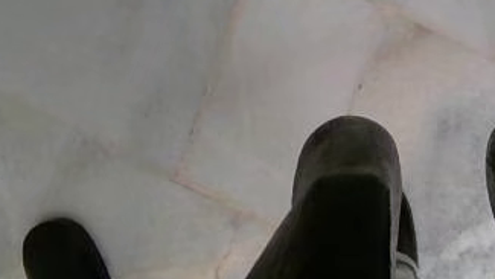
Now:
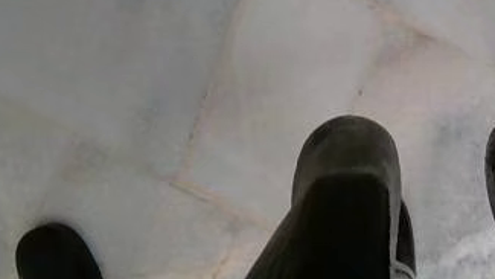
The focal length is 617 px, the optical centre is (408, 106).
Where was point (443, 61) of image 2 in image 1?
[443, 54]
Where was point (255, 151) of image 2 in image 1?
[256, 146]
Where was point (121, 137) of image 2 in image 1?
[122, 133]
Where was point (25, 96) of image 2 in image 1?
[25, 93]
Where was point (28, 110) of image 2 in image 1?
[29, 107]
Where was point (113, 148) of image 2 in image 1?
[114, 144]
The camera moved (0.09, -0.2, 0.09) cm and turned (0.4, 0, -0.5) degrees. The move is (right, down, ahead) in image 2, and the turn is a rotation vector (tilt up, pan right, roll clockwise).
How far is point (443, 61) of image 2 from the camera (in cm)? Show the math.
In image 1: (443, 54)
Lens distortion: small
Without the rotation = (443, 54) rotated by (-0.4, 0, 0.5) degrees = (443, 59)
Parallax in y = 59 − 61 = -2 px, too small to triangulate
Estimated depth ≈ 65.1 cm
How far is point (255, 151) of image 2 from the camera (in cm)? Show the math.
In image 1: (256, 146)
Lens distortion: small
Without the rotation = (256, 146) rotated by (-0.4, 0, 0.5) degrees = (256, 149)
Parallax in y = 149 − 151 = -2 px, too small to triangulate
Estimated depth ≈ 64.6 cm
